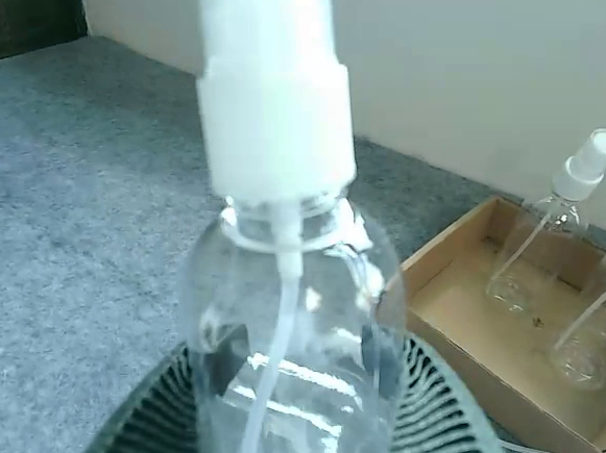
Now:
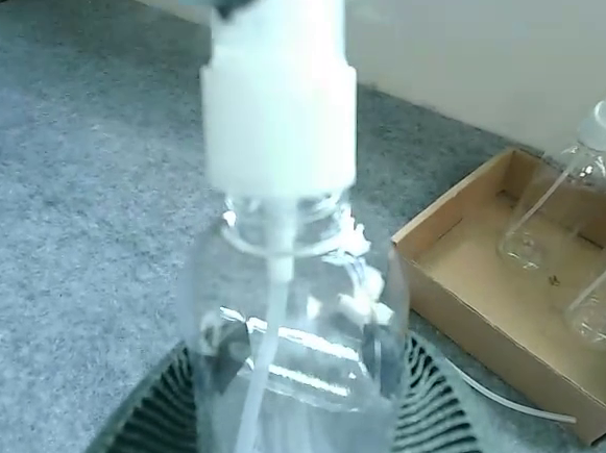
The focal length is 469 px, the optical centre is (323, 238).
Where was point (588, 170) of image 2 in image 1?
[563, 218]
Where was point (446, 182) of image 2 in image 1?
[435, 228]
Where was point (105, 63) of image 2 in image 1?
[114, 113]
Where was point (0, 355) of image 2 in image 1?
[5, 390]
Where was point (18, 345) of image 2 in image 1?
[23, 380]
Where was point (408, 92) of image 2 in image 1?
[398, 143]
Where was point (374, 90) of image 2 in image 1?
[366, 140]
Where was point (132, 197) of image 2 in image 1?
[136, 239]
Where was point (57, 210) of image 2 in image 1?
[64, 251]
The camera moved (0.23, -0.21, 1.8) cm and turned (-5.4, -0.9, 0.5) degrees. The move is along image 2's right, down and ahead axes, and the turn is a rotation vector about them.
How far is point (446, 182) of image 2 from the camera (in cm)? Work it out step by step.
Match in image 1: (435, 228)
Lens distortion: small
With the camera's turn undone = (435, 228) rotated by (5.4, 0.9, -0.5) degrees = (443, 182)
Parallax in x = 443 - 446 = -3 px, too small to triangulate
Depth by eye ≈ 39.3 cm
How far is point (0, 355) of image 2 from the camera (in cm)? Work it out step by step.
Match in image 1: (5, 390)
Lens distortion: small
With the camera's turn undone = (5, 390) rotated by (5.4, 0.9, -0.5) degrees = (25, 344)
Parallax in x = 25 - 0 = 25 px
Pixels from centre = 25 - 323 = -298 px
Depth = (focal length × move right - pixels from centre × move ahead) / parallax = (469 × 0.23 - (-298) × 1.8) / 25 = (107.87 - (-536.4)) / 25 = 644.27 / 25 = 25.8 cm
